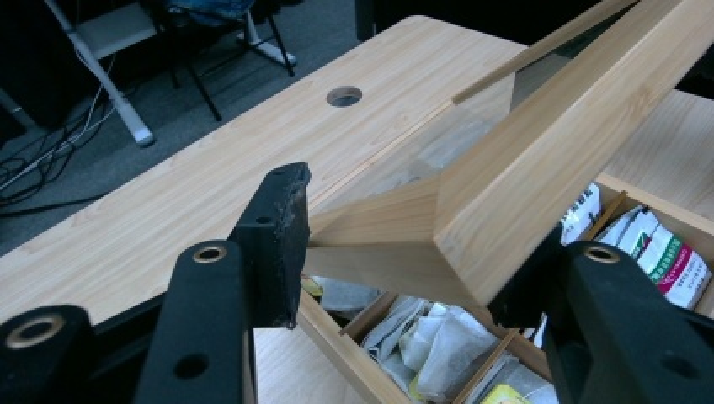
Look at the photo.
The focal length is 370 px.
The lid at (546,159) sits 0.069 m from the camera.
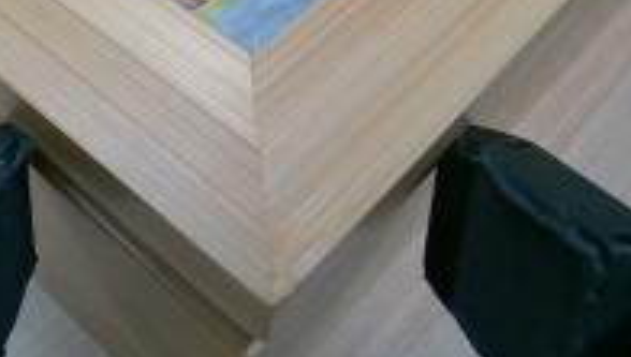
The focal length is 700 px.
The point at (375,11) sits 0.093 m from the camera.
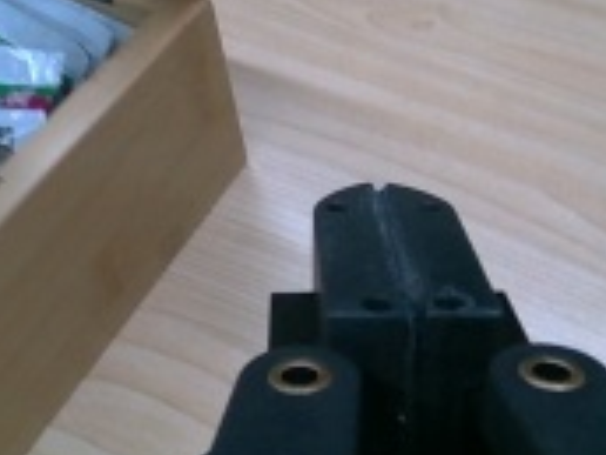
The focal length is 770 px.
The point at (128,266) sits 0.234 m from the camera.
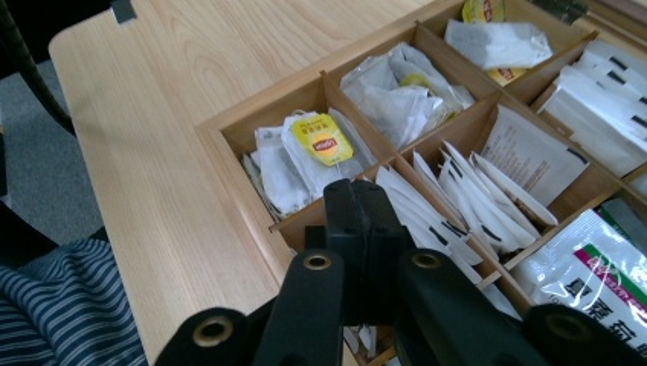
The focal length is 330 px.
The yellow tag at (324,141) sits 0.186 m from the camera.
